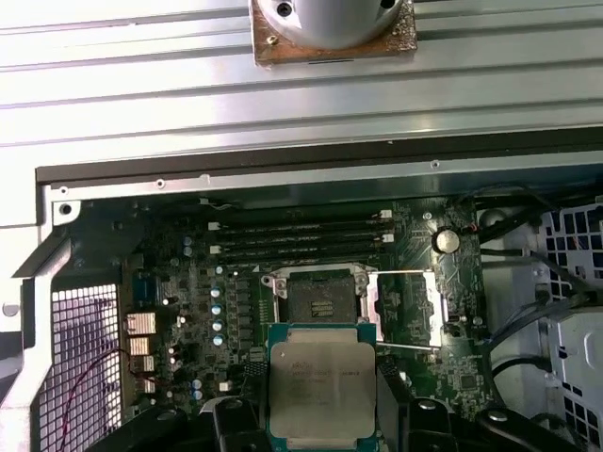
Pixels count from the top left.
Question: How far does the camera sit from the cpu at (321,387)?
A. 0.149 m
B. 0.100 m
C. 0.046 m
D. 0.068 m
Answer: A.

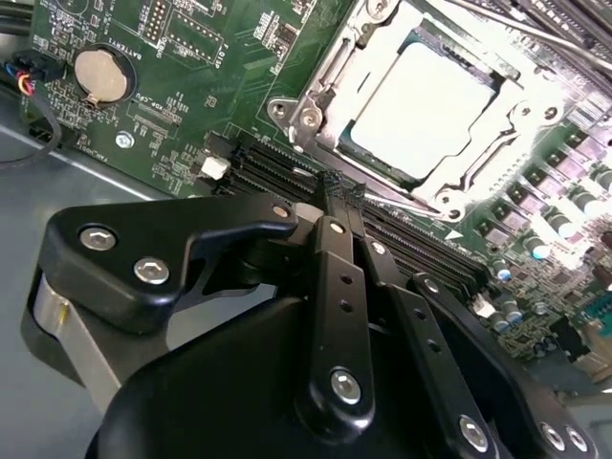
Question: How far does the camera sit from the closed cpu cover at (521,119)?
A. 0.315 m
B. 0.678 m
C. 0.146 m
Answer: C.

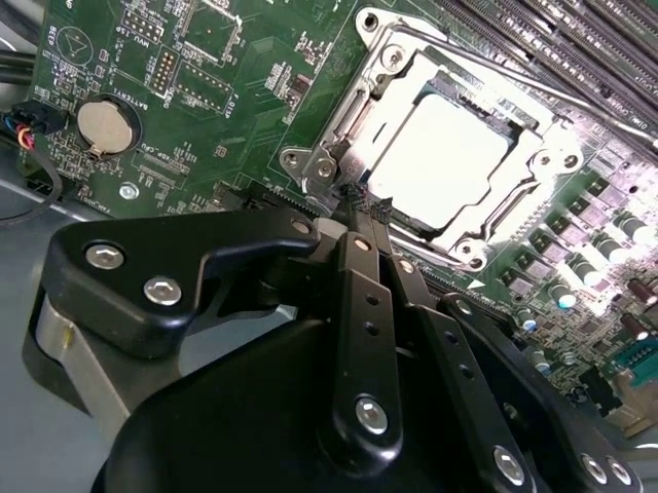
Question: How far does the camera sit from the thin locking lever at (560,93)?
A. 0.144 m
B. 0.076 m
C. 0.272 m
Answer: A.

